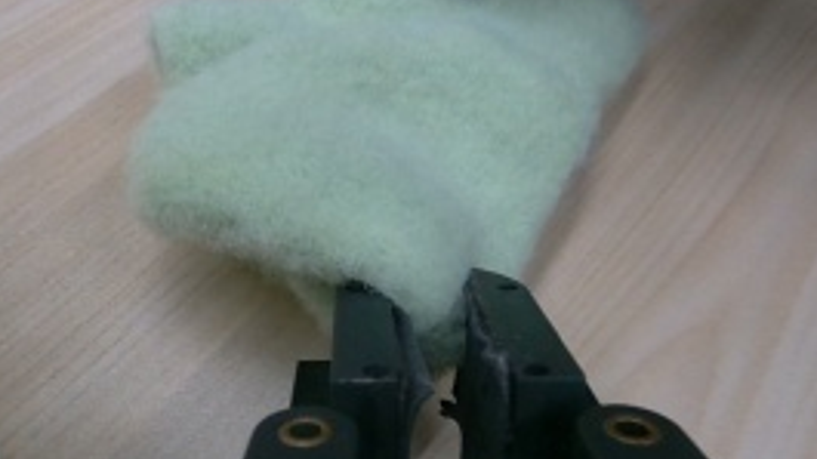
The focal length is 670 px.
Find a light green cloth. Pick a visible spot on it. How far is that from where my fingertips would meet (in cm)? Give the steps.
Where the fingertips would meet: pixel (430, 321), depth: about 11.4 cm
Light green cloth: pixel (371, 127), depth: about 10.2 cm
Ahead = object depth - fingertip depth = 10.2 - 11.4 = -1.2 cm
Right of the fingertips: about -1.0 cm
Down from the fingertips: about -3.0 cm
Straight-line distance = sqrt(ahead^2 + right^2 + down^2) = sqrt((-1.2)^2 + (-1.0)^2 + (-3.0)^2) = 3.4 cm
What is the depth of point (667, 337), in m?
0.129
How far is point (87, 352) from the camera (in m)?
0.117
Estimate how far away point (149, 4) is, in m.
0.156
